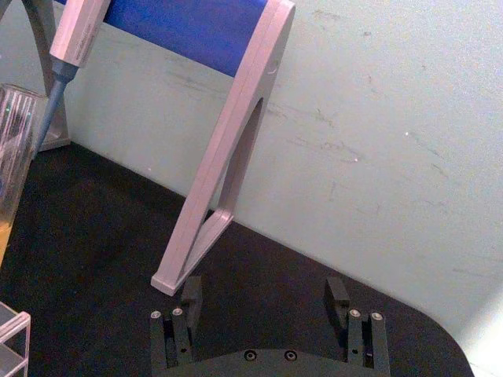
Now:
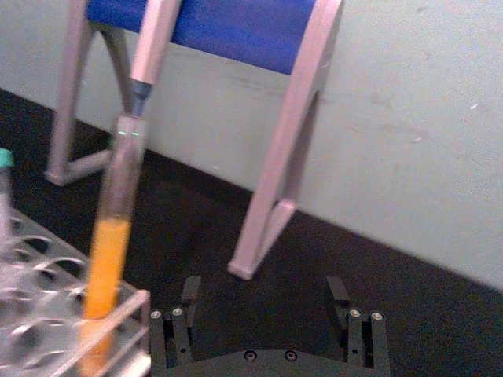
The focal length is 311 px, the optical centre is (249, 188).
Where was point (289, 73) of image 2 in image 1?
[233, 75]
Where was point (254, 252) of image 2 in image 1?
[179, 266]
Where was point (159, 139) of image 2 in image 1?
[89, 132]
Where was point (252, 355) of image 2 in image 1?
on the gripper
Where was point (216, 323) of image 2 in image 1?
[126, 348]
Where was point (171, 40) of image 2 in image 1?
[104, 19]
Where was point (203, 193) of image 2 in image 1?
[132, 196]
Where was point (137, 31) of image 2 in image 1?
[64, 2]
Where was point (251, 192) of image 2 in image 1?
[186, 200]
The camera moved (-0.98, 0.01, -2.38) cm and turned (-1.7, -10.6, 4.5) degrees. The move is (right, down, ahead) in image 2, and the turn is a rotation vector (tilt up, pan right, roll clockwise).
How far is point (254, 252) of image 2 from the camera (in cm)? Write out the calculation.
In image 1: (179, 266)
Lens distortion: small
Without the rotation = (179, 266) rotated by (1.7, 10.6, -4.5) degrees = (244, 258)
Parallax in x = 244 - 254 = -10 px
Pixels from centre = 244 - 249 = -5 px
Depth = (focal length · move right - pixels from centre · move ahead) / parallax = (311 · (-0.98) - (-5) · (-2.38)) / (-10) = (-304.78 - 11.9) / (-10) = -316.68 / (-10) = 31.7 cm
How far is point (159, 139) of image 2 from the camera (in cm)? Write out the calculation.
In image 1: (89, 132)
Lens distortion: small
Without the rotation = (89, 132) rotated by (1.7, 10.6, -4.5) degrees = (152, 137)
Parallax in x = 152 - 159 = -7 px, too small to triangulate
Depth ≈ 53.5 cm
